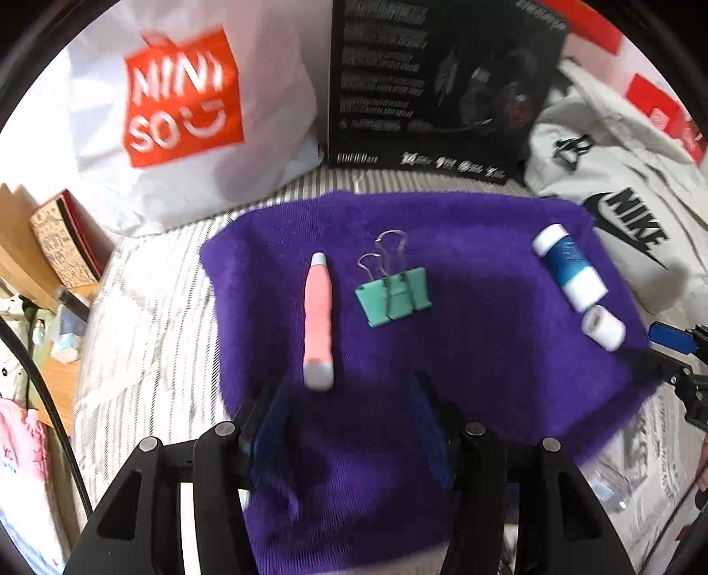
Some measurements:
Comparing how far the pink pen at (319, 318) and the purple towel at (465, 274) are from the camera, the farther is the purple towel.
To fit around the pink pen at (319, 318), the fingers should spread 1.5cm.
